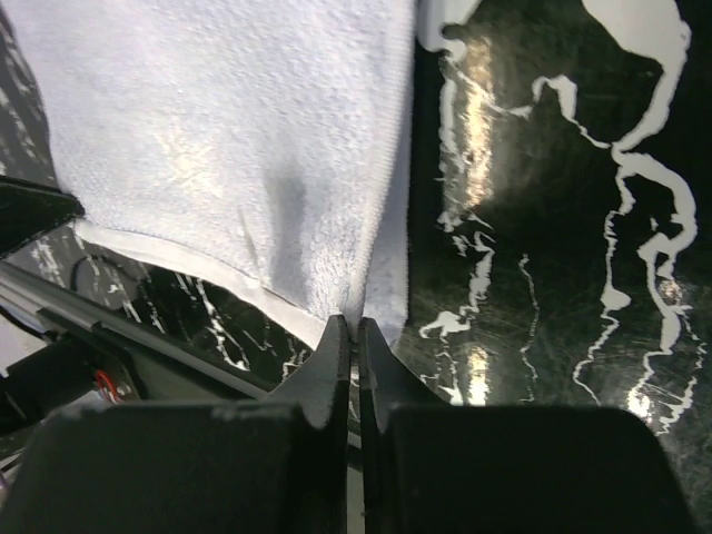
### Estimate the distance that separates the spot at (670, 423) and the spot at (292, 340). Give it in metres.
Roughly 0.164 m.

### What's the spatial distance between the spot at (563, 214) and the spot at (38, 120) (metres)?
Roughly 0.331 m.

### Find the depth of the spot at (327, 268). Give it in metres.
Roughly 0.178 m.

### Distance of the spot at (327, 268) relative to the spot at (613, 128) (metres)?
Roughly 0.110 m.

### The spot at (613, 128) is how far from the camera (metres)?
Roughly 0.106 m.

